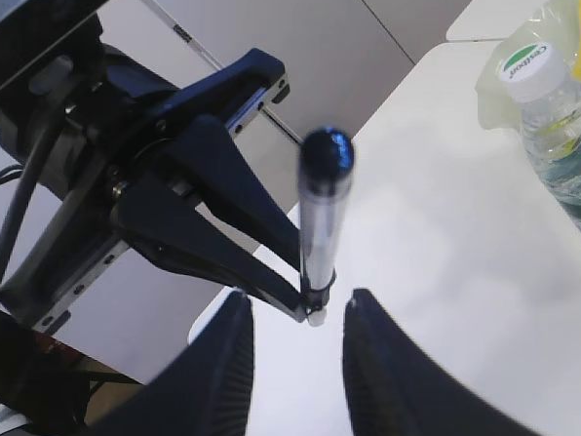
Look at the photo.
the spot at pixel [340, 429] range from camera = 44.2 centimetres
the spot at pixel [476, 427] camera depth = 6.5 centimetres
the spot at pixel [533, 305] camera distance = 37.3 centimetres
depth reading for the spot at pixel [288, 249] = 19.1 centimetres
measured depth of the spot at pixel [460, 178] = 51.9 centimetres
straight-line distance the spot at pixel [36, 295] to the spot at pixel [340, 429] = 32.6 centimetres
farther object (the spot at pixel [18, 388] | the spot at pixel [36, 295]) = The spot at pixel [18, 388]
